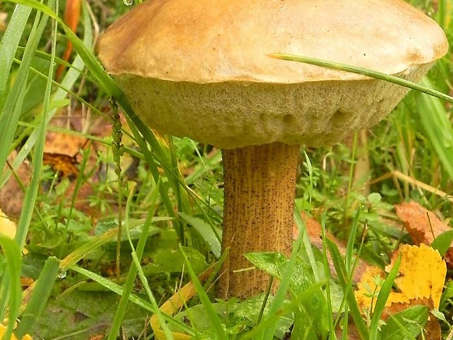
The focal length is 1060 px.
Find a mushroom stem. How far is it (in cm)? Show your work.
Position in the image: (255, 212)
Edges: (238, 297), (269, 144)
Apparent size = √((269 − 238)² + (297 − 144)²) = 156 px
Physical size ≈ 5.5 cm
Distance = focal length × physical size / apparent size = 1060 × 5.5 / 156 = 37.4 cm
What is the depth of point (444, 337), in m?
0.356
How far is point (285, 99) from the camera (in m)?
0.312
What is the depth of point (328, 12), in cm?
31.6
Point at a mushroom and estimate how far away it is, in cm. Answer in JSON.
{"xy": [261, 91], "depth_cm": 30.7}
